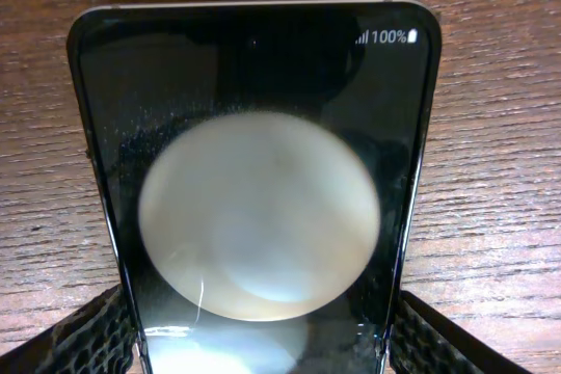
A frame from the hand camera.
Where does the phone seen at (x=326, y=62) lie vertically with respect to the gripper's line of approach, according to the wrist camera in mm?

65 mm up.

How far should the hand move laterally to line up with the phone seen at (x=326, y=62) in mm?

12 mm to the right.

